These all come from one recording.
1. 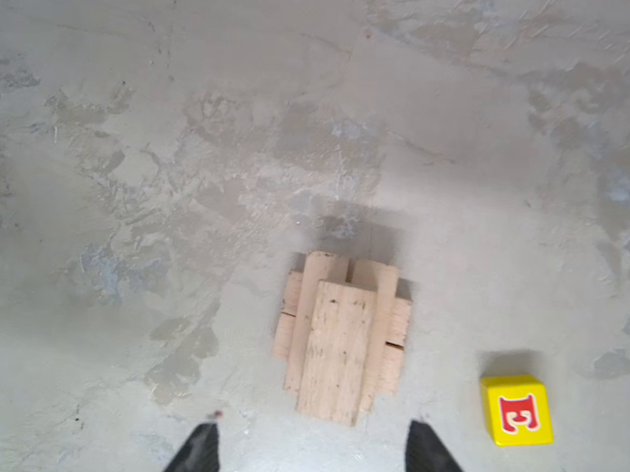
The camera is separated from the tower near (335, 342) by 8 inches.
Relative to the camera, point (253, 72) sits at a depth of 11 inches.
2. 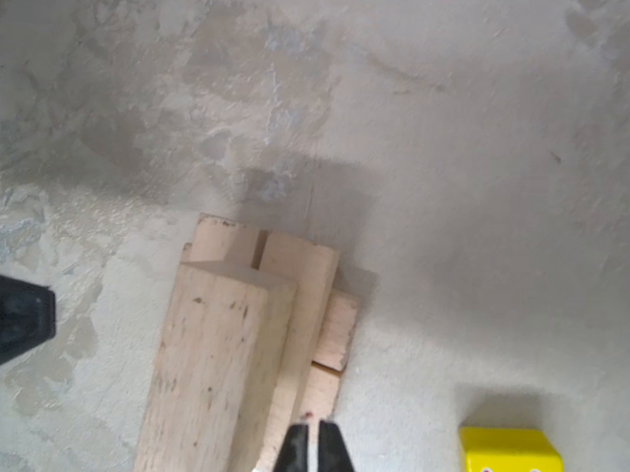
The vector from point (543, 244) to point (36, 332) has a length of 7 inches.
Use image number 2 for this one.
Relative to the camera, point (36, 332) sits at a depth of 5 inches.
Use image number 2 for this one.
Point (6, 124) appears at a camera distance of 8 inches.
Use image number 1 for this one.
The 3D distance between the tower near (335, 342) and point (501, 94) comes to 7 inches.
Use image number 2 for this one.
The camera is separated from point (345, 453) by 3 inches.
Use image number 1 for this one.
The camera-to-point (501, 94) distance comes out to 10 inches.
